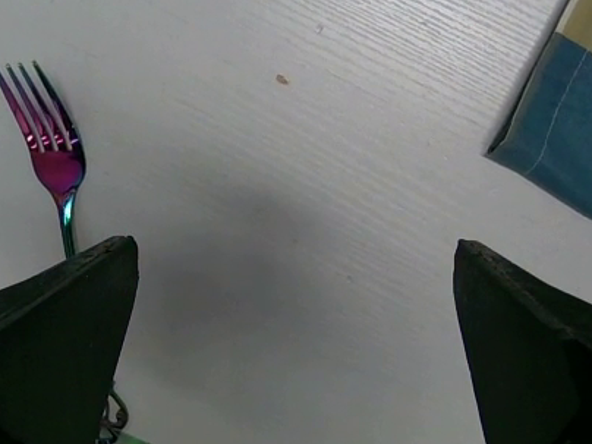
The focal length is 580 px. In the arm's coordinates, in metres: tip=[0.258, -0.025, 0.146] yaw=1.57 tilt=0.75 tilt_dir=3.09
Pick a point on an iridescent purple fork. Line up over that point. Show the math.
Iridescent purple fork: at (52, 137)
Where the gripper would land: (292, 183)
Error right in the image ≈ -0.118 m
Error up in the image ≈ 0.024 m
Image right, in the arm's axes = (cos(yaw), sin(yaw)) = (cos(1.57), sin(1.57)) = (0.001, 1.000)
Image up, in the arm's axes = (-sin(yaw), cos(yaw)) = (-1.000, 0.001)
Move = error right * image right + error up * image up = -0.118 * (0.001, 1.000) + 0.024 * (-1.000, 0.001) = (-0.024, -0.118) m
Target = tip + move = (0.258, -0.025) + (-0.024, -0.118) = (0.234, -0.143) m
Distance to move = sqrt((-0.024)^2 + (-0.118)^2) = 0.120 m
Already lined up (within 0.02 m)? 0.120 >= 0.02, so no
